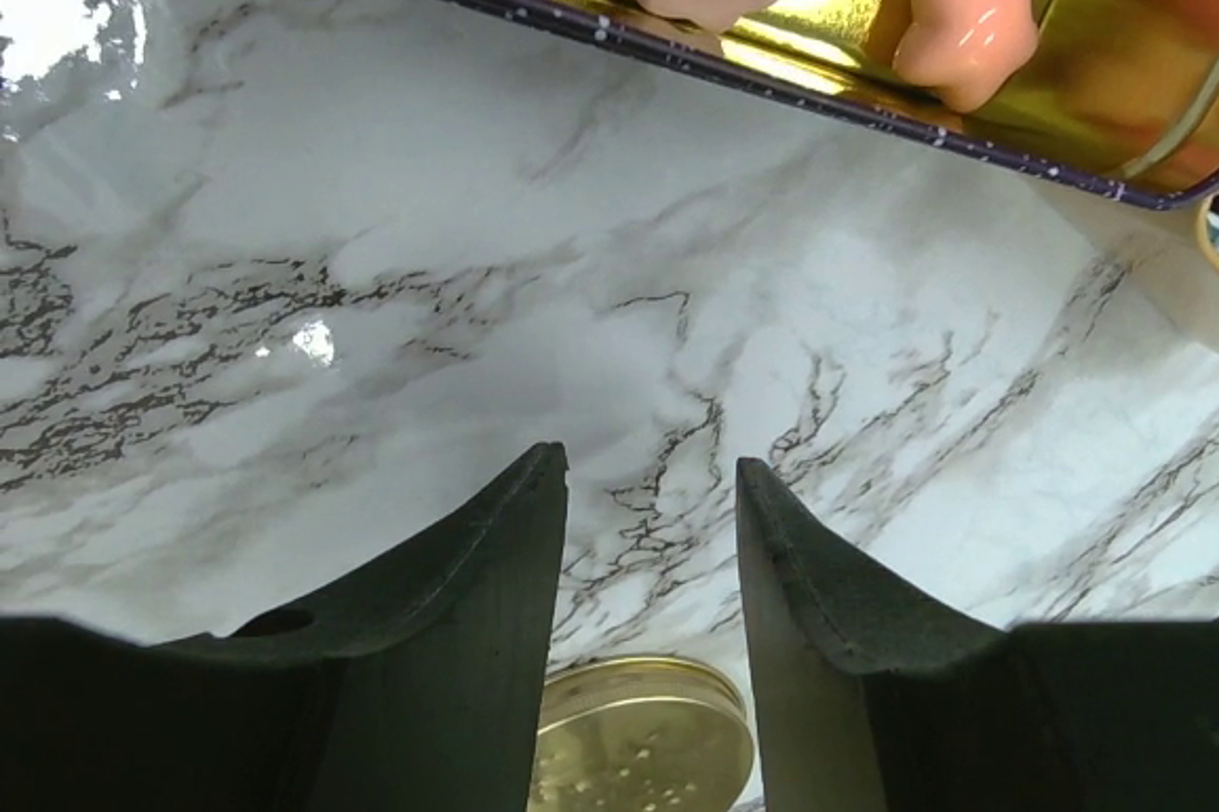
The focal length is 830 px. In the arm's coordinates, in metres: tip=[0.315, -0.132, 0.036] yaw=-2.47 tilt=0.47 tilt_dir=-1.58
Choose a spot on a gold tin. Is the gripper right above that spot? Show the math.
Gold tin: at (644, 756)
Spot straight below the gripper: (617, 415)
Error right in the image ≈ 0.001 m
Error up in the image ≈ -0.102 m
Image right, in the arm's axes = (cos(yaw), sin(yaw)) = (cos(-2.47), sin(-2.47)) = (-0.783, -0.622)
Image up, in the arm's axes = (-sin(yaw), cos(yaw)) = (0.622, -0.783)
Move = error right × image right + error up × image up = 0.001 × (-0.783, -0.622) + (-0.102) × (0.622, -0.783) = (-0.064, 0.079) m
New position = tip + move = (0.315, -0.132) + (-0.064, 0.079) = (0.251, -0.053) m
Distance to move = √((-0.064)² + 0.079²) = 0.102 m
Lined up (within 0.02 m)? 0.102 ≥ 0.02, so no
